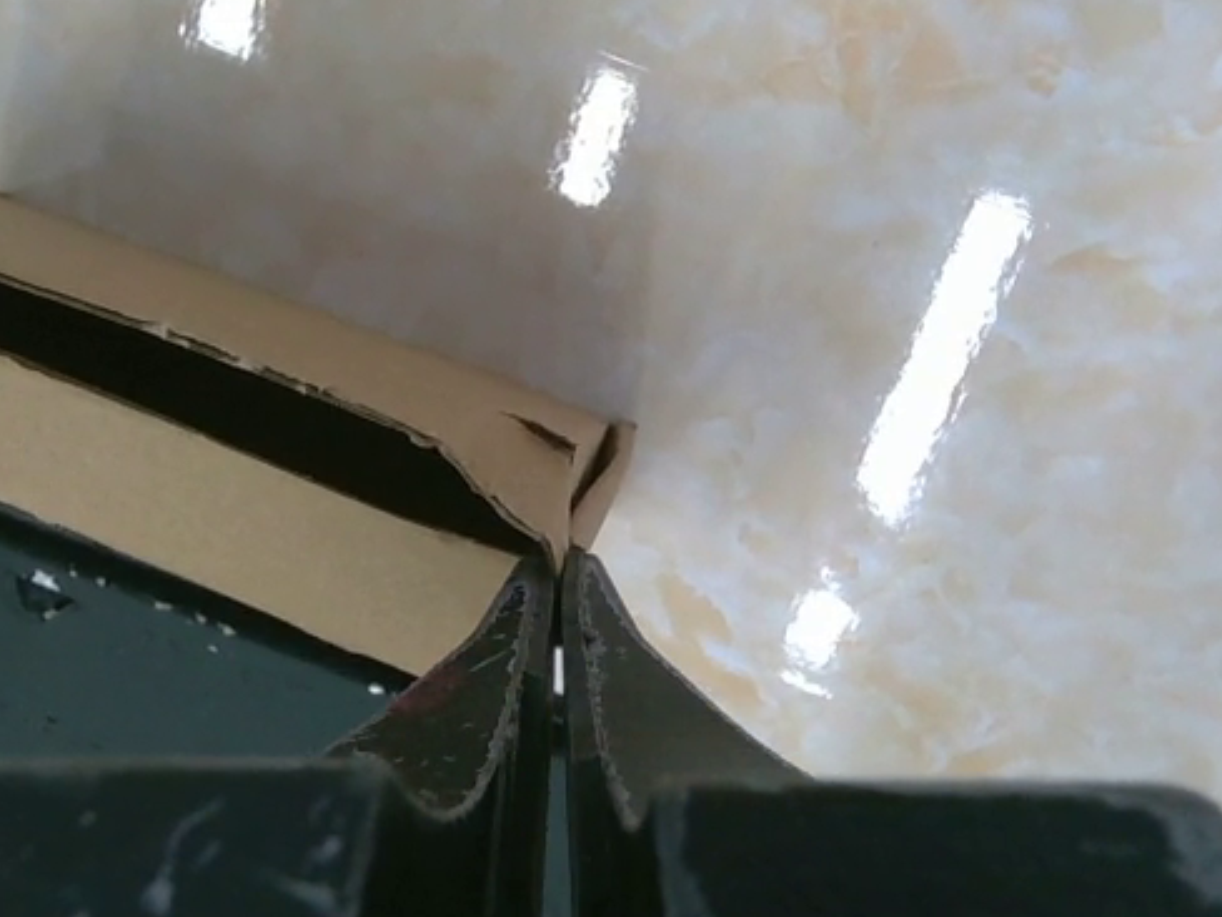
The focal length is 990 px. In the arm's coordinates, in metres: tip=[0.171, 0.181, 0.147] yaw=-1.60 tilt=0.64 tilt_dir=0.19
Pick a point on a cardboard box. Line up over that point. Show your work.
Cardboard box: at (81, 394)
Where the gripper would land: (644, 393)
Gap right in the picture ≈ -0.076 m
Gap up in the picture ≈ 0.025 m
Picture right, in the arm's axes = (cos(yaw), sin(yaw)) = (cos(-1.60), sin(-1.60)) = (-0.029, -1.000)
Picture up, in the arm's axes = (-sin(yaw), cos(yaw)) = (1.000, -0.029)
Move = gap right × picture right + gap up × picture up = -0.076 × (-0.029, -1.000) + 0.025 × (1.000, -0.029) = (0.027, 0.075) m
New position = tip + move = (0.171, 0.181) + (0.027, 0.075) = (0.198, 0.256) m
Length of the move = √(0.027² + 0.075²) = 0.080 m
Already lined up (within 0.02 m)? 0.080 ≥ 0.02, so no
